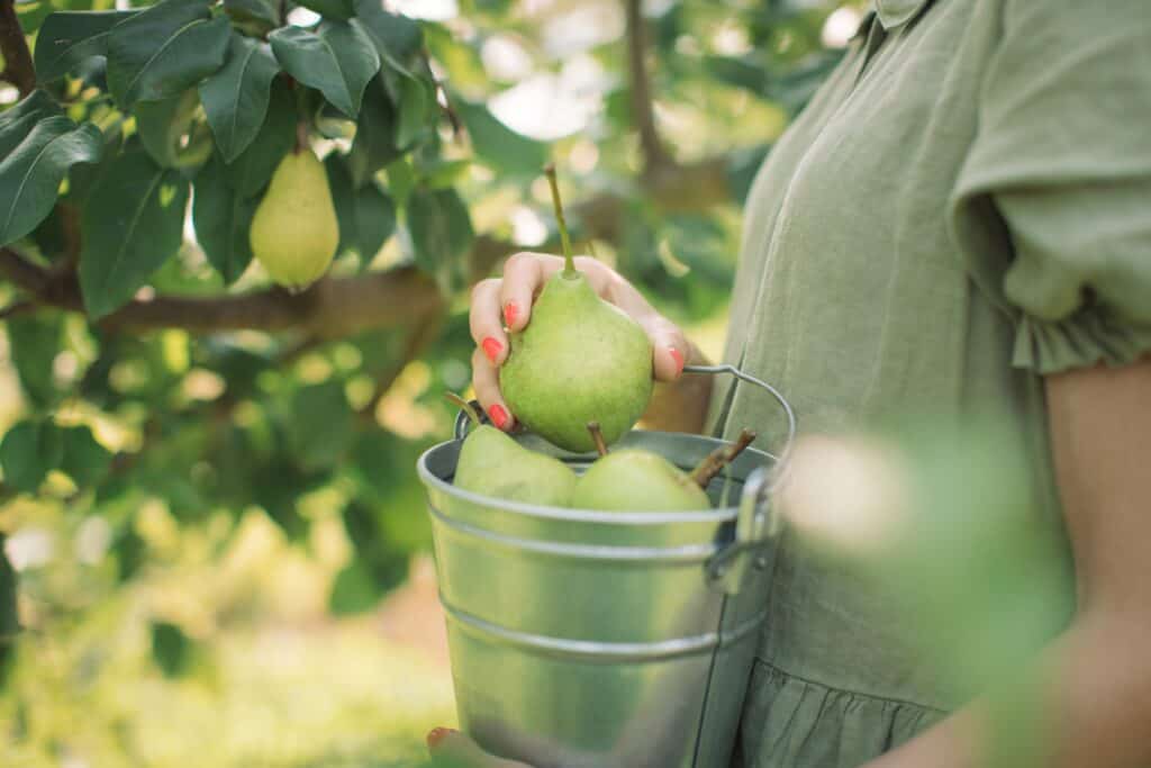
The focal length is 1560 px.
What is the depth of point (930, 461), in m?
0.72
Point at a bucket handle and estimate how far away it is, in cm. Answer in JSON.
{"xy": [708, 370], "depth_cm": 78.7}
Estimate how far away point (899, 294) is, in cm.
72.2
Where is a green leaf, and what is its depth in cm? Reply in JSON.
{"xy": [128, 231], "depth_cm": 93.0}
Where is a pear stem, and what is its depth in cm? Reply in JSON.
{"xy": [561, 222], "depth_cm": 77.5}
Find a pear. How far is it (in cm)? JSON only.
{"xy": [576, 361], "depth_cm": 76.7}
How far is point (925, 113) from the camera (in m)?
0.71
